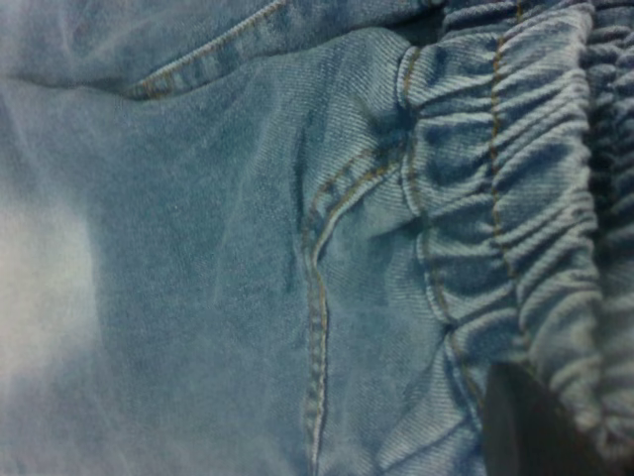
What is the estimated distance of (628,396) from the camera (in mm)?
108

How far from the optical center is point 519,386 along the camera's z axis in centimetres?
11.1

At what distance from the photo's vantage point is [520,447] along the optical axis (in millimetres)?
92

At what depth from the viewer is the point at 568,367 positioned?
12.2 cm

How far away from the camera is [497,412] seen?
112 mm

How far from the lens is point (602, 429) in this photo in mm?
112

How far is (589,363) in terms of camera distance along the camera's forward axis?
119 mm

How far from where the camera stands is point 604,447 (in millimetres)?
112
